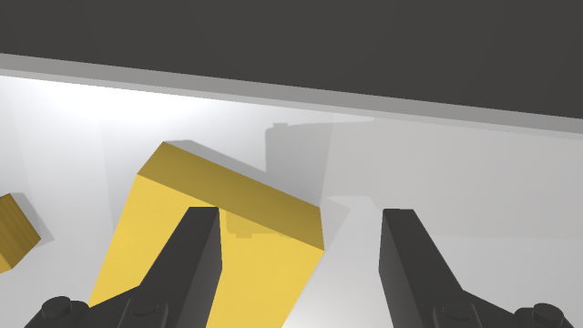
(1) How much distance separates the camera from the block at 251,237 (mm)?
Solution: 155
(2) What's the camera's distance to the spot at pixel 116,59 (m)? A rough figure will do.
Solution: 0.96
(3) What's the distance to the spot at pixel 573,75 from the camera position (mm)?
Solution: 964
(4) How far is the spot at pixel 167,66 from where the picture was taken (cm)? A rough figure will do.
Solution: 96
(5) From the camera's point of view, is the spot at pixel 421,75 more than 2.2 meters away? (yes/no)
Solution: No.
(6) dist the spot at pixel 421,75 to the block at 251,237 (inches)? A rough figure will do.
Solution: 35
